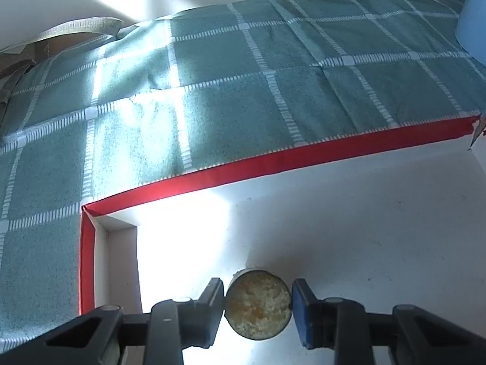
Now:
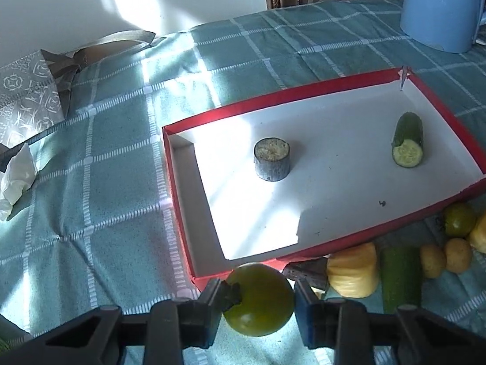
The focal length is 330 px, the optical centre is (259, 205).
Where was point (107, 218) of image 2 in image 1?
[17, 335]
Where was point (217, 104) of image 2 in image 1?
[185, 150]
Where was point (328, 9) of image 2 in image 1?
[361, 2]
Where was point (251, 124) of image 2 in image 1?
[231, 201]
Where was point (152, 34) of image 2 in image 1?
[117, 25]
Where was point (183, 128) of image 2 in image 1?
[119, 207]
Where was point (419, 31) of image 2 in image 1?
[483, 49]
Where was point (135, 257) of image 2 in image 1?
out of view
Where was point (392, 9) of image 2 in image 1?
[444, 12]
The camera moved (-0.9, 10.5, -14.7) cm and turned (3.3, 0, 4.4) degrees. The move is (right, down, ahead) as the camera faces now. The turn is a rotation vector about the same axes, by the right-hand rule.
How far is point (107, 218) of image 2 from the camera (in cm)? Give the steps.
In image 1: (17, 335)
Lens distortion: too large to triangulate
Estimated depth ≈ 32.1 cm
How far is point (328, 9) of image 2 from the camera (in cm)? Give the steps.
In image 1: (361, 2)
Lens distortion: too large to triangulate
Estimated depth ≈ 56.9 cm
